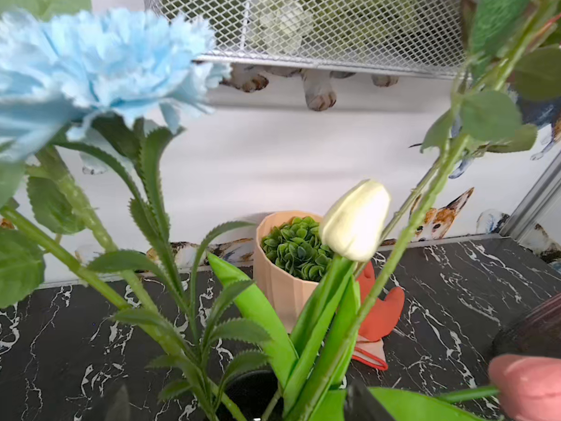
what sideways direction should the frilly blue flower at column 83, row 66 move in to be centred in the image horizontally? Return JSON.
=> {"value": "right"}
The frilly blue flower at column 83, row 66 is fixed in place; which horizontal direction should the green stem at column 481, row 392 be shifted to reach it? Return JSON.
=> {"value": "left"}
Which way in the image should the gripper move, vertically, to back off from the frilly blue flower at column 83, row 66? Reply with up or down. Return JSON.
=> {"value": "down"}
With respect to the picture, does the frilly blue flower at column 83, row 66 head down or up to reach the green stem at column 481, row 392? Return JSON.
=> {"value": "down"}
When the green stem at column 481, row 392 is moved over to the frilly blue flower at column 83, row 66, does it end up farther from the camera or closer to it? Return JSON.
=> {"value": "closer"}
